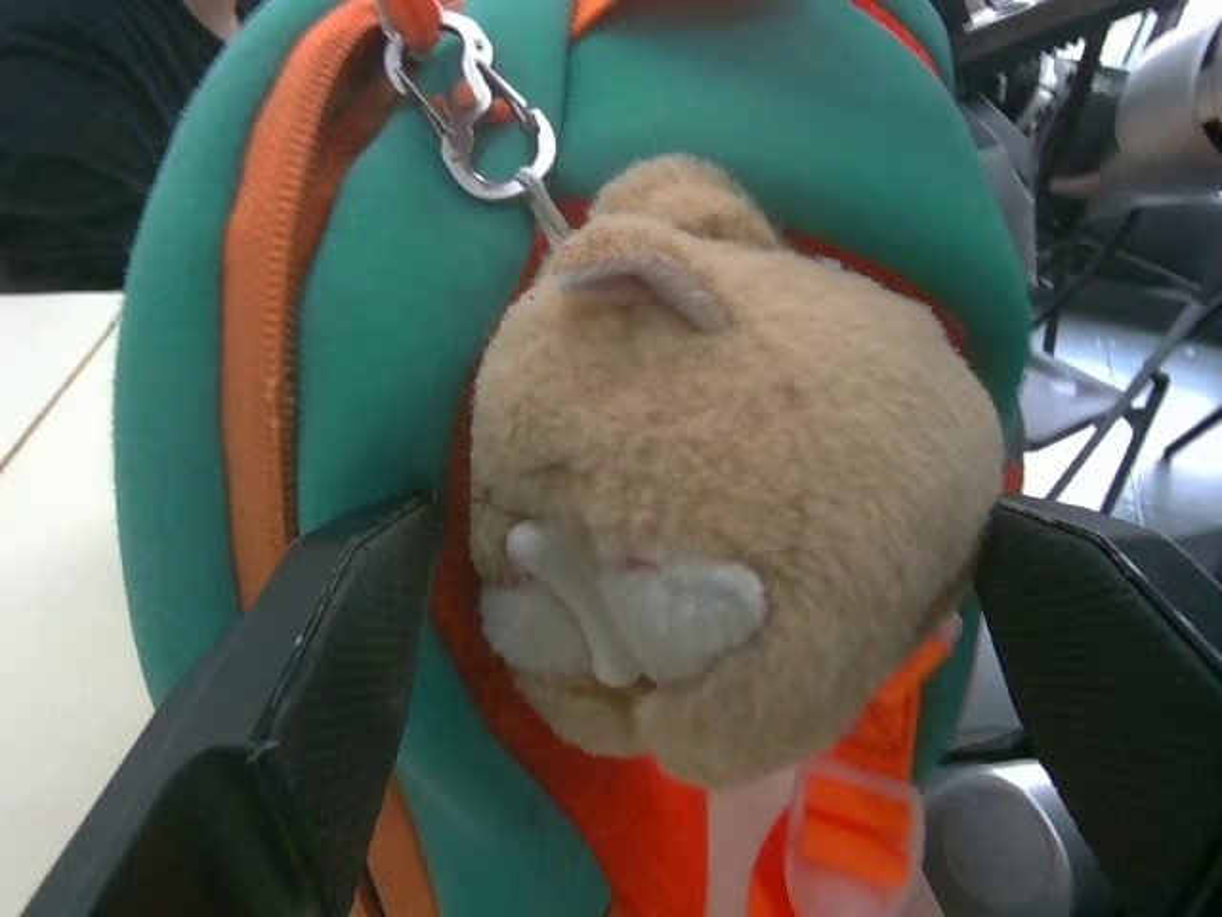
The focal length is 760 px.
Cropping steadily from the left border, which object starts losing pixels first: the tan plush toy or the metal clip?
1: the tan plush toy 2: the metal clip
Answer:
2
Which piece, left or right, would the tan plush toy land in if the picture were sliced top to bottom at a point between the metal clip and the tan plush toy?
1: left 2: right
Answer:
2
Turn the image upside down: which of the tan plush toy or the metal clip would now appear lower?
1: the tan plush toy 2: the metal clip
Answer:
2
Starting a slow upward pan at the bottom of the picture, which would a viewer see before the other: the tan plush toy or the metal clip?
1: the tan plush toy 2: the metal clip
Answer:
1
